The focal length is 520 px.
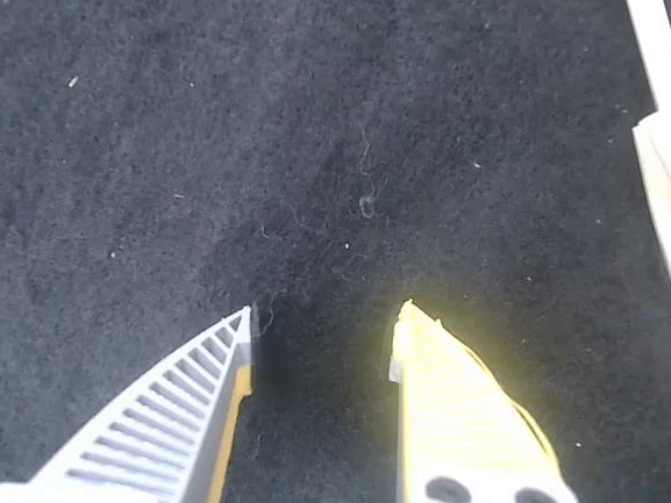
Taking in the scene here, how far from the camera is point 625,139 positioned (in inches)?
5.26

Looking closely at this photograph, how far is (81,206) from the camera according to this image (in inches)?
5.65

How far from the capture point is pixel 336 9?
0.140 meters

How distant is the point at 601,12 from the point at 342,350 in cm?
10.8

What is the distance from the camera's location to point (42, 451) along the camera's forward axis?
0.466 feet

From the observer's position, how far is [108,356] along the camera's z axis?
14.2 centimetres

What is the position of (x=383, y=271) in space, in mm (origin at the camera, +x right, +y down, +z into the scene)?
(12, 5, 137)

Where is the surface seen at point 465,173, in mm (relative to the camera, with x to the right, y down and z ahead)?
(34, -20, 136)

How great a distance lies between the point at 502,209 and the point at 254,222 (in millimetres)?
65

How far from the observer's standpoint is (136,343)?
141 millimetres

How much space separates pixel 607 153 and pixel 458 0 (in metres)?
0.054

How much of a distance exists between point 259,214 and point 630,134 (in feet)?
0.316

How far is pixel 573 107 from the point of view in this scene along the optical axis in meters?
0.135

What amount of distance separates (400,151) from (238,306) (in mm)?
59

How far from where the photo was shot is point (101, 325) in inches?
5.59

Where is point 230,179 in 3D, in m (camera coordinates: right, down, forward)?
(-0.028, -0.019, 0.141)

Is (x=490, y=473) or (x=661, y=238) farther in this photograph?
(x=661, y=238)

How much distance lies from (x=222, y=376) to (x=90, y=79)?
0.095m

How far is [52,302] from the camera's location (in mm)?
143
